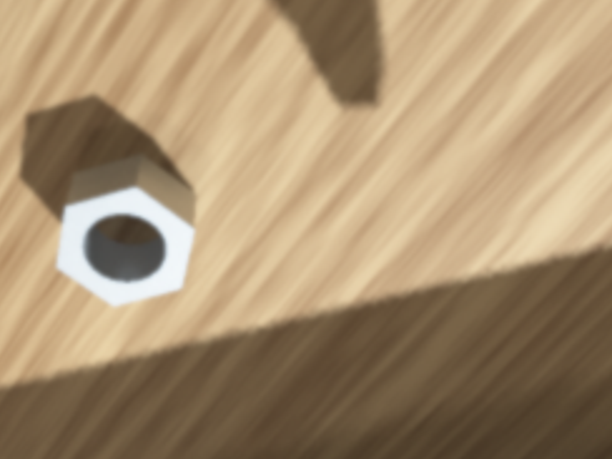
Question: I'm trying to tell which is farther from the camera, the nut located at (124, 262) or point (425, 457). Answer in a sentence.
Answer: As for the nut located at (124, 262) and point (425, 457), the farther away is point (425, 457).

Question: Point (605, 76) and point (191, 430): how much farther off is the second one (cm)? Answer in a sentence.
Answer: Subtracting the depth of point (605, 76) from that of point (191, 430) gives 2.4cm.

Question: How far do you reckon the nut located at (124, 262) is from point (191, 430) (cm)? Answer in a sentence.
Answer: Point (191, 430) lies at a distance from the nut located at (124, 262) of about 2.8cm.

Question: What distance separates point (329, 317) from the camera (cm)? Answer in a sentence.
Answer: The distance between the camera and point (329, 317) comes out to 12.8cm.

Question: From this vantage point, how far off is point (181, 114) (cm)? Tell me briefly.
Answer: The distance from the camera to point (181, 114) is 11.3cm.

